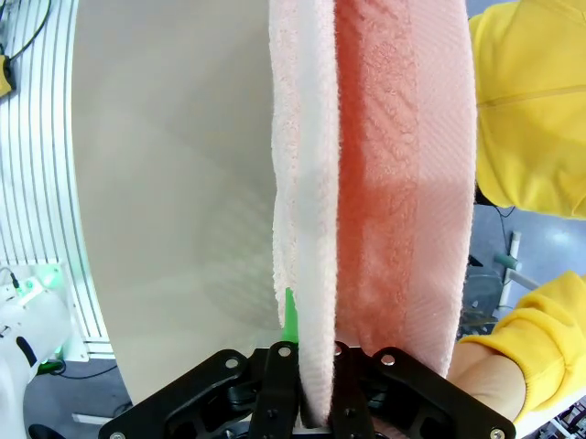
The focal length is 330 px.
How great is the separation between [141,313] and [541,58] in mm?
701

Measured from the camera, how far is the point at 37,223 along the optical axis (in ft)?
1.753

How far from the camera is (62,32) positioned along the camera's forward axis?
45.7 cm

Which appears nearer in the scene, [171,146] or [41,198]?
[171,146]

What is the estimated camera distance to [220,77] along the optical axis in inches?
16.36

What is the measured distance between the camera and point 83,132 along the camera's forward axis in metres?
0.397

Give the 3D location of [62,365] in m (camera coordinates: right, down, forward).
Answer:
(-0.553, 0.335, 0.602)

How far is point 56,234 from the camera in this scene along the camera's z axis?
0.547m

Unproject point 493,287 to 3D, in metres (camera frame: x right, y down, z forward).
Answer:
(0.837, 0.262, 1.204)

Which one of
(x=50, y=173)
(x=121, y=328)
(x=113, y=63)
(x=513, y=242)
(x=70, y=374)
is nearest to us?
(x=113, y=63)

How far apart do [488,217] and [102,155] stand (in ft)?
5.760

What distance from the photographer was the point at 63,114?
0.500 m

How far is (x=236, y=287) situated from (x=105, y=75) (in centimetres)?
37.4

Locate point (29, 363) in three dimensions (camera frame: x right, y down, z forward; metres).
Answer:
(-0.468, 0.245, 0.412)

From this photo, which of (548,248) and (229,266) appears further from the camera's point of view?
(548,248)

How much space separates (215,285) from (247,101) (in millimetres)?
274

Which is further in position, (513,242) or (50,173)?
(513,242)

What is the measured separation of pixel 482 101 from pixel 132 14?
0.557 m

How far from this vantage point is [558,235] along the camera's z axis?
1.701 meters

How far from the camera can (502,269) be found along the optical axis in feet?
5.521

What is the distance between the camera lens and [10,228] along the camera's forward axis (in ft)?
1.714

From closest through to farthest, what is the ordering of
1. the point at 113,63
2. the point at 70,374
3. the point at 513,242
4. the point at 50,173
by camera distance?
the point at 113,63 < the point at 50,173 < the point at 70,374 < the point at 513,242

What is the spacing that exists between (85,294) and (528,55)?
890mm
